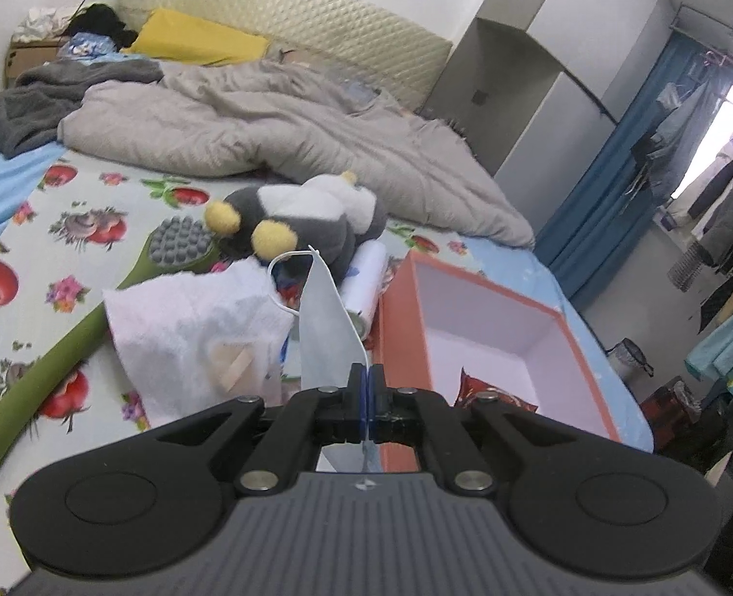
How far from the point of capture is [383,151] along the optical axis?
80.7 cm

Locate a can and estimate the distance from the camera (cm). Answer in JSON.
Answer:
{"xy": [366, 284], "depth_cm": 50.0}

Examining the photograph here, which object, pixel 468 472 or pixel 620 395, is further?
pixel 620 395

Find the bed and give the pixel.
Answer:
(53,236)

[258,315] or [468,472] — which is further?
[258,315]

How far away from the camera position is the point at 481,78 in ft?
6.151

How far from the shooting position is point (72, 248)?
358 mm

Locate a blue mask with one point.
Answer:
(325,333)

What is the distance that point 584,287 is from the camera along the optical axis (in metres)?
2.161

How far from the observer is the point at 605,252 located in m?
1.994

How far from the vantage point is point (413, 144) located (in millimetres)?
1022

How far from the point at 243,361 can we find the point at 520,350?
481mm

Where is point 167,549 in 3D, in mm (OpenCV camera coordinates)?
(-30, 38, 39)

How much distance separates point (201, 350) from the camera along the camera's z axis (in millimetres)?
300

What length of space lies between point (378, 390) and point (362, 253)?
45.9cm

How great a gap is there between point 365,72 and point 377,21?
0.304 meters

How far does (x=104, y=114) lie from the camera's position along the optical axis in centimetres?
50.9

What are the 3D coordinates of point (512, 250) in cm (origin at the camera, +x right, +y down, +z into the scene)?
(43.4, -14.0, 101.3)

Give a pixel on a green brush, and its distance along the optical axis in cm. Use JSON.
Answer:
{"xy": [58, 352], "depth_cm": 25.2}

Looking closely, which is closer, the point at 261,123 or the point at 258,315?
the point at 258,315

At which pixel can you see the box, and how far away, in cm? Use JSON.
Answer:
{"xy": [397, 333], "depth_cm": 42.6}

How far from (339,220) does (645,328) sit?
226.7 cm
